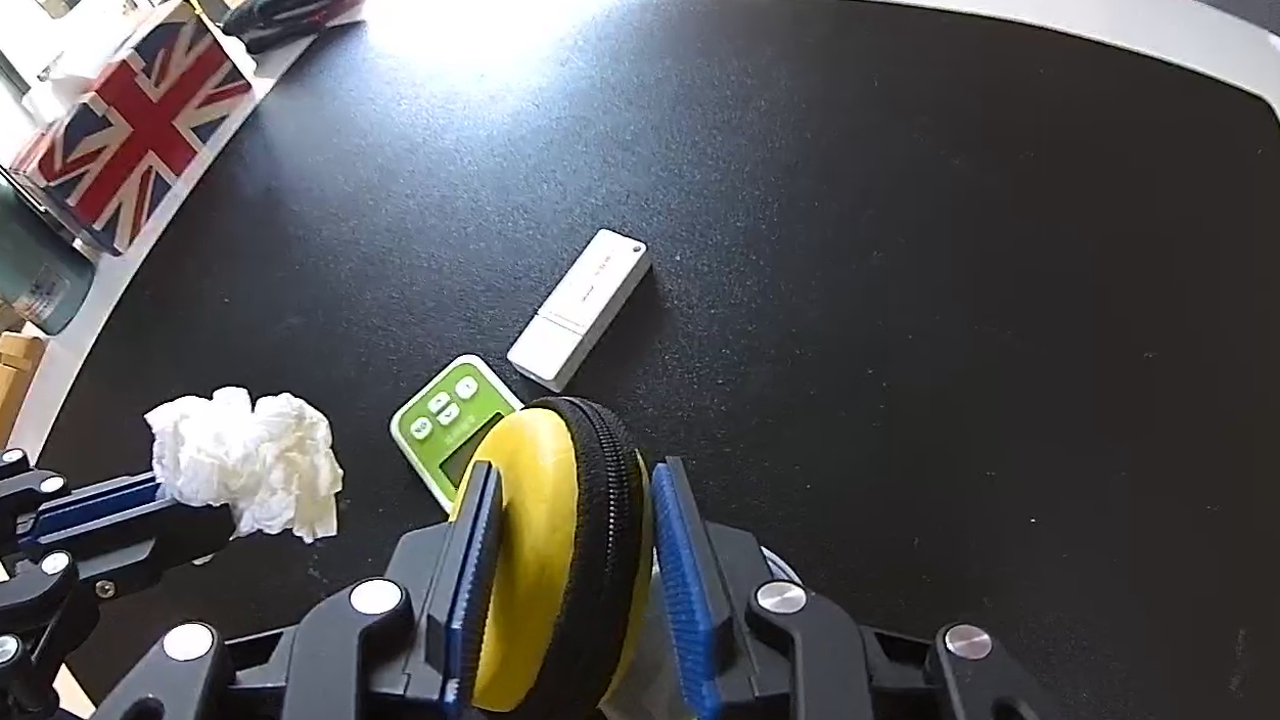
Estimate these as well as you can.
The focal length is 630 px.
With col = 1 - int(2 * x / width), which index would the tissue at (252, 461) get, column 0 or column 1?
column 1
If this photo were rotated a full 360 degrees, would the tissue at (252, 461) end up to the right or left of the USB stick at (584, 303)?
left
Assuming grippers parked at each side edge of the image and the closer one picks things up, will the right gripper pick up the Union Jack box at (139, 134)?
no
